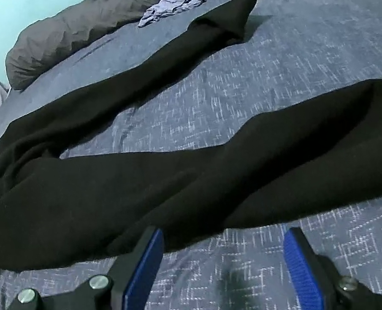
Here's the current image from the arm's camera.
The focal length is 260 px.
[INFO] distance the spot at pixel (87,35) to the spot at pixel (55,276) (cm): 92.4
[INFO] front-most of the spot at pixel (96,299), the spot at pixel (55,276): spot at pixel (96,299)
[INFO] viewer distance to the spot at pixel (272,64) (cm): 30.5
